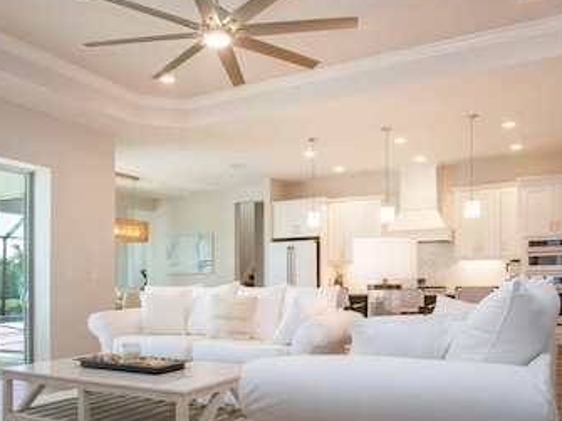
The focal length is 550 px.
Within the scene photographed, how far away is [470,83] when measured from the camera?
5.19m

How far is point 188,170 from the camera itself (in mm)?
8637

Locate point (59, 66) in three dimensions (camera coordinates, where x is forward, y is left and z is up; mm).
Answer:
(5045, 2059, 1331)

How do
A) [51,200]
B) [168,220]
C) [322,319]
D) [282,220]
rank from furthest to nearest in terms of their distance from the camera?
[168,220], [282,220], [51,200], [322,319]

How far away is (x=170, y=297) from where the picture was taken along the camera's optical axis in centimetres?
511

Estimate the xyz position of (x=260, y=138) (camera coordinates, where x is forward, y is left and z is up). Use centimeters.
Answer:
(686, 27, 87)

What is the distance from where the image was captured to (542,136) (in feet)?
23.8

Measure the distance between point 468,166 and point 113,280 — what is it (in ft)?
18.0

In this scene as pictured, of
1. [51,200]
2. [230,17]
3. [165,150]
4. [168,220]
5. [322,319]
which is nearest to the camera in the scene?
[230,17]

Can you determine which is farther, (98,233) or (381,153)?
(381,153)

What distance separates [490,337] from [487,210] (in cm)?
686

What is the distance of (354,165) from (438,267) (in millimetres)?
2012

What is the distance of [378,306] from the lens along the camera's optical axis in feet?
16.5

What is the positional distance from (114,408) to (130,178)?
19.1ft

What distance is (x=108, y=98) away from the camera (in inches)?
224

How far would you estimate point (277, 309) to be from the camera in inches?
187

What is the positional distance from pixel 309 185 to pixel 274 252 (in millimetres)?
1511

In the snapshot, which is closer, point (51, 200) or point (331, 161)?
point (51, 200)

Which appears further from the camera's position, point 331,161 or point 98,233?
point 331,161

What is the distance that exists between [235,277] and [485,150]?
4.82 m

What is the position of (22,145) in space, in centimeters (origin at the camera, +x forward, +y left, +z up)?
(537, 260, 66)

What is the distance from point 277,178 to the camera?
974 cm

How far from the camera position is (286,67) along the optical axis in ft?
17.7
